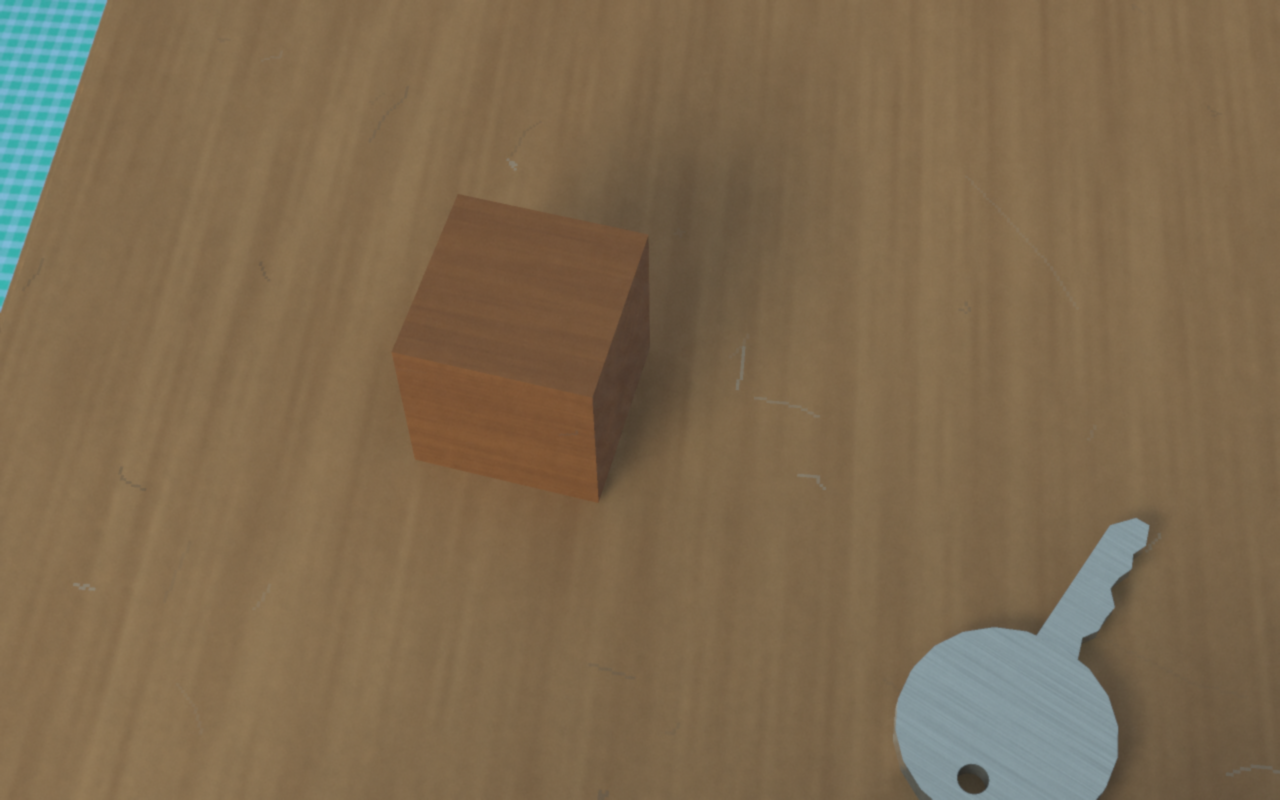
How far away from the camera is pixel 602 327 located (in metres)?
0.241

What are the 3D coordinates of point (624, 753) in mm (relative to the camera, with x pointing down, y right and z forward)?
(45, -2, 238)

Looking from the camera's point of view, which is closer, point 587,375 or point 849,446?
point 587,375

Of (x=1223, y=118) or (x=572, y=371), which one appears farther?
(x=1223, y=118)

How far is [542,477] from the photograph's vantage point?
0.256m

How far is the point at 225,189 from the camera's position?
0.288 metres

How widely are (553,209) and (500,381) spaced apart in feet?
0.179

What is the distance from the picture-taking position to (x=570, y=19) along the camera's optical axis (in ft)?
1.006

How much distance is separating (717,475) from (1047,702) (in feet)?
0.178

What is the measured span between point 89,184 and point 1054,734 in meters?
0.165

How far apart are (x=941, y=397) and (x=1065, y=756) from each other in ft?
0.185

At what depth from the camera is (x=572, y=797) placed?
23.5 centimetres

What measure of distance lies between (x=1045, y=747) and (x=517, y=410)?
0.259ft

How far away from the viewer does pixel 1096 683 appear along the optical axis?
0.239 metres

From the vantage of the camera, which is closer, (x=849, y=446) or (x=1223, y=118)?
(x=849, y=446)

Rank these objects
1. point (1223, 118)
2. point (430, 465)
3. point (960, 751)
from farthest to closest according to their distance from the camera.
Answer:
point (1223, 118)
point (430, 465)
point (960, 751)

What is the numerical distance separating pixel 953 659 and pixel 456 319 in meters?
0.077

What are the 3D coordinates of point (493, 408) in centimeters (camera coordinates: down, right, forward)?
(0.1, -1.9, 24.4)

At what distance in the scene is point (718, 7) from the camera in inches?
12.12

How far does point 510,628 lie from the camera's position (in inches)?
9.75

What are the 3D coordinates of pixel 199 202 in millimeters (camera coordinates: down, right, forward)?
(-30, -67, 287)

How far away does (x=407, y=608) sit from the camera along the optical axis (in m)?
0.249

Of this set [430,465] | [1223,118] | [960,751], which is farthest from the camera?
[1223,118]
